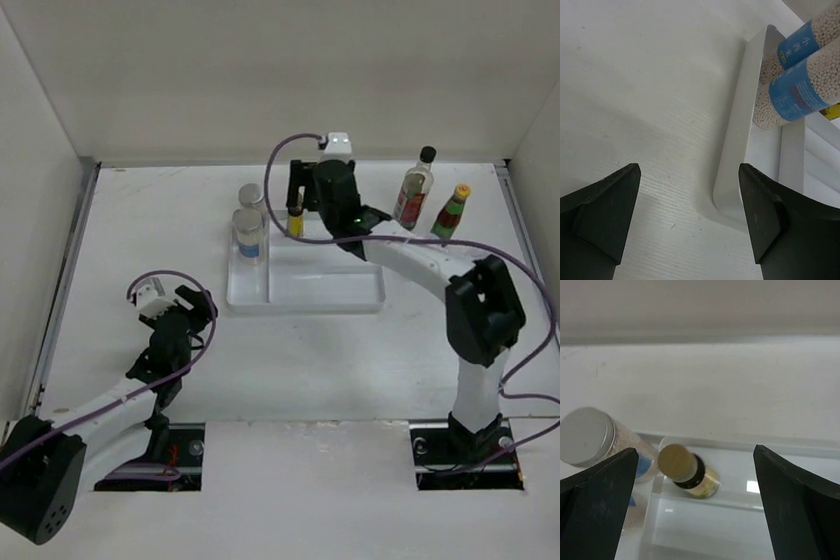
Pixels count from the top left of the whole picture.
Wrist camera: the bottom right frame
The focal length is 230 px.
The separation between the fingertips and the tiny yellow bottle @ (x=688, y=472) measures 46 millimeters.
